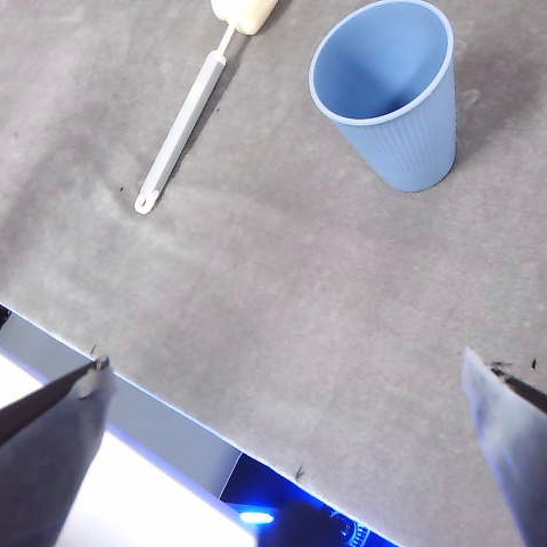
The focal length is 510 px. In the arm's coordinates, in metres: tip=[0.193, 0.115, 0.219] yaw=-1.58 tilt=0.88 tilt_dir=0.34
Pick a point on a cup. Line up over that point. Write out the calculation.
Cup: pixel (381, 73)
Spot straight below the gripper: (423, 453)
Offset right in the image ≈ 0.008 m (as if seen from straight overhead; perspective puts the point's pixel left of the landing spot)
Offset up in the image ≈ 0.235 m
Image right, in the arm's axes = (cos(yaw), sin(yaw)) = (cos(-1.58), sin(-1.58)) = (-0.009, -1.000)
Image up, in the arm's axes = (-sin(yaw), cos(yaw)) = (1.000, -0.009)
Move = offset right * image right + offset up * image up = 0.008 * (-0.009, -1.000) + 0.235 * (1.000, -0.009) = (0.235, -0.010) m
Target = tip + move = (0.193, 0.115) + (0.235, -0.010) = (0.428, 0.105) m
Distance to move = sqrt(0.235^2 + (-0.010)^2) = 0.235 m
Lined up already (within 0.02 m)? 0.235 >= 0.02, so no
